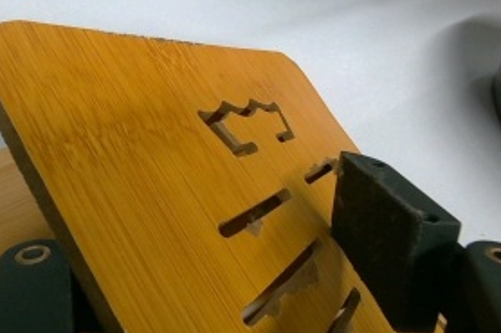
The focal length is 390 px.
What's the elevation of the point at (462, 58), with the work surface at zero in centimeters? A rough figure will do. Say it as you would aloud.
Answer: Zero centimetres
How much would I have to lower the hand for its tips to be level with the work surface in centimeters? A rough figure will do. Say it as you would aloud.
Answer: Three centimetres
